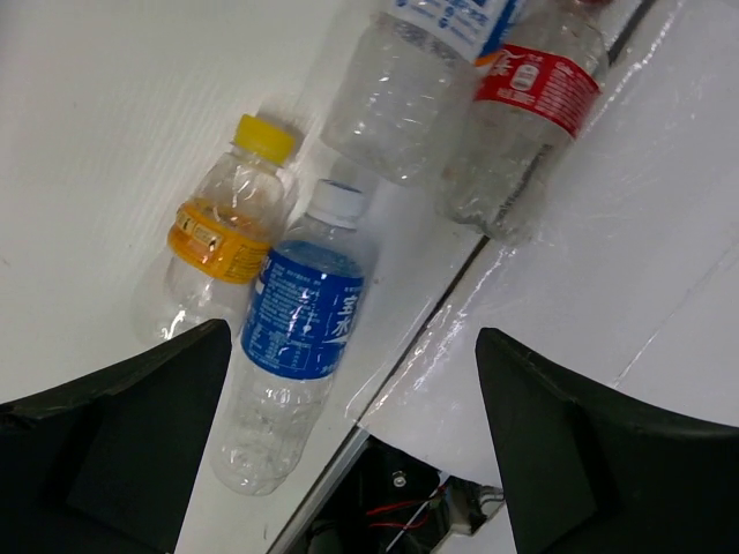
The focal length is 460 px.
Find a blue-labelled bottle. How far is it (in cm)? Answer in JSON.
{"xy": [314, 277], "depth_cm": 25.0}
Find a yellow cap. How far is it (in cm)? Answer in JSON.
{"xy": [258, 135], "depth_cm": 24.6}
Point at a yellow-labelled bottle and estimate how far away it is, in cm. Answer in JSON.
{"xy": [226, 227], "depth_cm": 24.7}
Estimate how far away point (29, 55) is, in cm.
26.1
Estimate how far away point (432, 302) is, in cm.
31.7
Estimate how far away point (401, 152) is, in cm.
23.9
